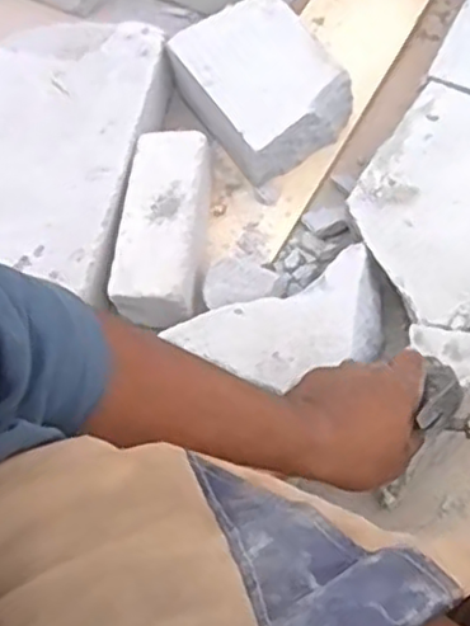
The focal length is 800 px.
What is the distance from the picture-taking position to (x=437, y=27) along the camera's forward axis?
0.994 meters

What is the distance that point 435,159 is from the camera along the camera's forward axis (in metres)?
0.805

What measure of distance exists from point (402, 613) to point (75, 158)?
722 mm

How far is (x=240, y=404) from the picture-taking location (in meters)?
0.481

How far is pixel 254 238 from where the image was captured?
2.820 feet

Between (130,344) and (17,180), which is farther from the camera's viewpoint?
(17,180)

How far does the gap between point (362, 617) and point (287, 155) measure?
715 mm

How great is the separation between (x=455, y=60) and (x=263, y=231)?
27.8 cm

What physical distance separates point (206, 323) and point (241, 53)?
32.8 cm

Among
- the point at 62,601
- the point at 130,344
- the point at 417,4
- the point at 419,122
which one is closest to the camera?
the point at 62,601

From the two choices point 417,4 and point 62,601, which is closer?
point 62,601

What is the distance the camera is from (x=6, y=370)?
1.159 ft

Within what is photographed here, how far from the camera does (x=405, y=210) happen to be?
778 millimetres

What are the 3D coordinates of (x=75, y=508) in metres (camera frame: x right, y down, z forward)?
(-0.056, 0.069, 0.284)

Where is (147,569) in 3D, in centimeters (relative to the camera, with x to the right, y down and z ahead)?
(-2.6, 7.7, 23.8)

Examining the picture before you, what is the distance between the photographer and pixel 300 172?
2.933 ft

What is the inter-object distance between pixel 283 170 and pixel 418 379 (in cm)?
37.4

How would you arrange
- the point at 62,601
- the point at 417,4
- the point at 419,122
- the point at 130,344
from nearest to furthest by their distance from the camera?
1. the point at 62,601
2. the point at 130,344
3. the point at 419,122
4. the point at 417,4

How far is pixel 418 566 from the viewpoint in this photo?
216 mm

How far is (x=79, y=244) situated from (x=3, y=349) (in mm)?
461

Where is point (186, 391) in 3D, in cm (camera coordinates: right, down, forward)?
(-2.7, 4.5, 45.9)

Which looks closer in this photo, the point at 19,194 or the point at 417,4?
the point at 19,194

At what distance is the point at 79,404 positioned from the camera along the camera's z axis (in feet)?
1.280
